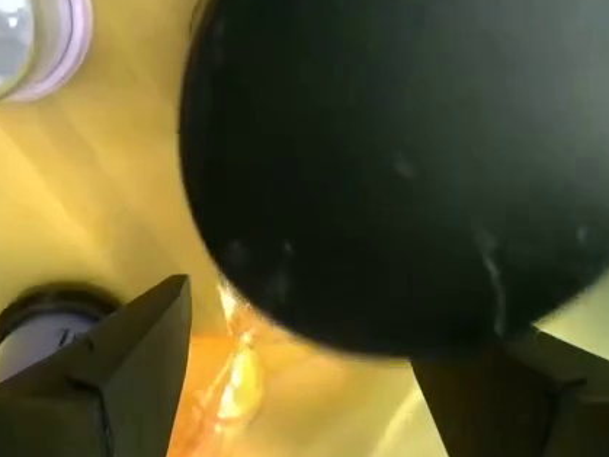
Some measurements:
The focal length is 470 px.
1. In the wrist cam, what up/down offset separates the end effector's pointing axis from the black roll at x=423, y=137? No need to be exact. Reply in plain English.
Shift 5 cm up to line up.
